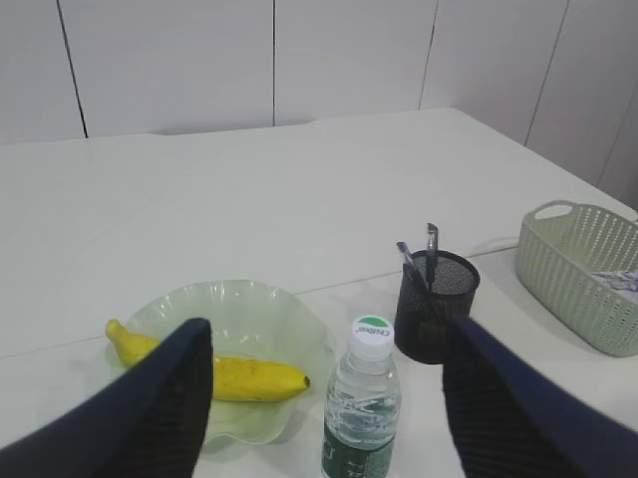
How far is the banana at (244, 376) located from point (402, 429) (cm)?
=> ~16.5 cm.
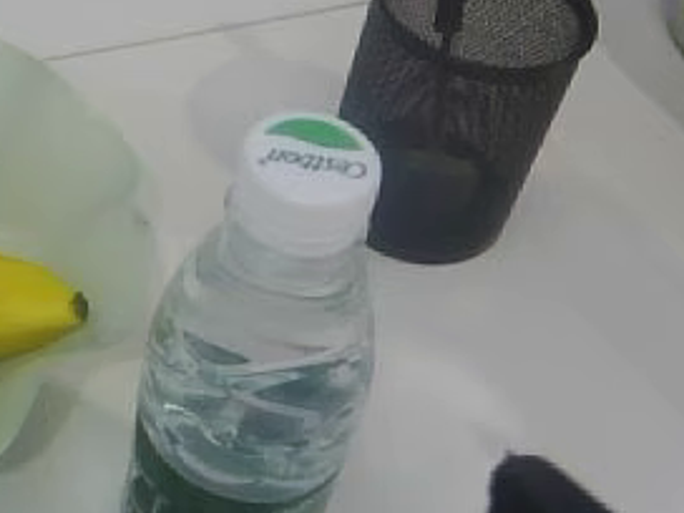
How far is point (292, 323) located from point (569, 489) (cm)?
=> ~17.8 cm.
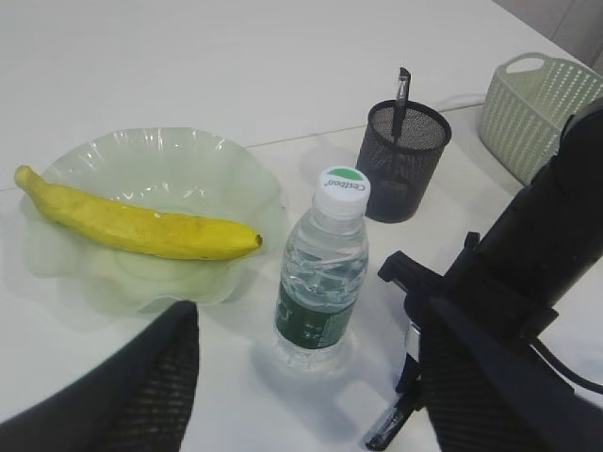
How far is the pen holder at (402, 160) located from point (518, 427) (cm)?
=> ~38.6 cm.
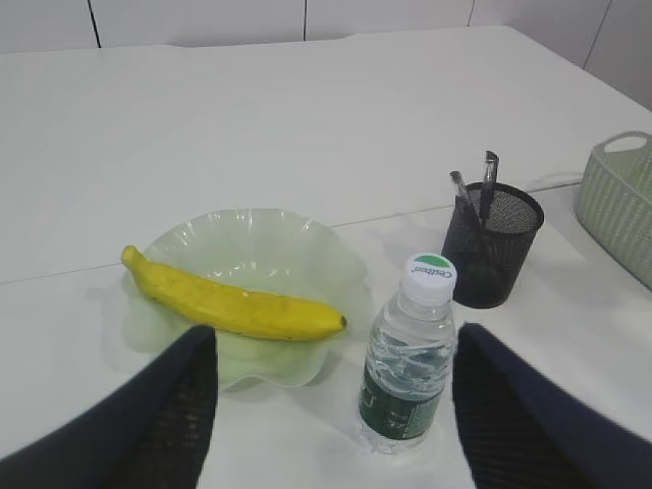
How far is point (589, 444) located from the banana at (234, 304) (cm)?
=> ~40.8 cm.
